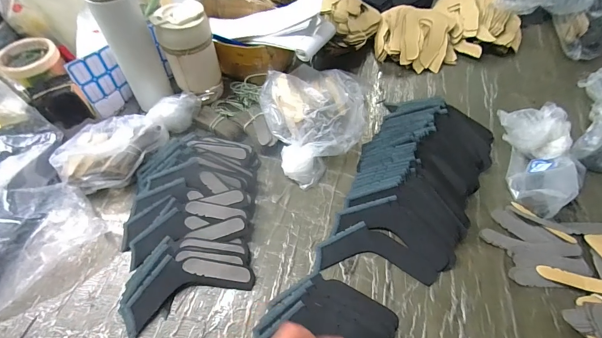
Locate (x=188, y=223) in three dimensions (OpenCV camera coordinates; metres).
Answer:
(-0.154, 0.075, 0.430)

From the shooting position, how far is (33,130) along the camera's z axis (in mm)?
500

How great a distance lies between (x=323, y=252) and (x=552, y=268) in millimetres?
287

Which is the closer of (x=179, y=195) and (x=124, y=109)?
(x=179, y=195)

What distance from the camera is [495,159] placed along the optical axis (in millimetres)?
504

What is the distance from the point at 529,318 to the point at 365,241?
0.20 m

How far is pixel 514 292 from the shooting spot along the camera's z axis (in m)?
0.39

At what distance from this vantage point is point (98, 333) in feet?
1.20

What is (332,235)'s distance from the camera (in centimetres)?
43.5

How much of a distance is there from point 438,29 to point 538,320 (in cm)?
52.7

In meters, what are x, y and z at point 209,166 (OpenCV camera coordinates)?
(-0.135, -0.004, 0.468)

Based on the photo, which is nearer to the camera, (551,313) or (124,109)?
(551,313)

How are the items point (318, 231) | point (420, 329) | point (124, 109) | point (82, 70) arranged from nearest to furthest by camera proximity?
point (420, 329)
point (318, 231)
point (82, 70)
point (124, 109)

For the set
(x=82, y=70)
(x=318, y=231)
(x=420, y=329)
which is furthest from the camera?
(x=82, y=70)

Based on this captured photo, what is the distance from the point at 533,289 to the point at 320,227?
272mm

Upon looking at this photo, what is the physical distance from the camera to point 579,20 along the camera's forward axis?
1.925 ft

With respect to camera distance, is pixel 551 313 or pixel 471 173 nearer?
pixel 551 313

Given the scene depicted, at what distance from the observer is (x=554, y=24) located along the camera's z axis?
2.181 feet

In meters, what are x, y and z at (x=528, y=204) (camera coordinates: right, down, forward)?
(0.315, 0.050, 0.445)

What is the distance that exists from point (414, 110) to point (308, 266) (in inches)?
12.06

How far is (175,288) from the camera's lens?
0.39m

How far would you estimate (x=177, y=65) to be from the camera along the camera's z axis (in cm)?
51.8

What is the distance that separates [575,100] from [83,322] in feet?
2.76
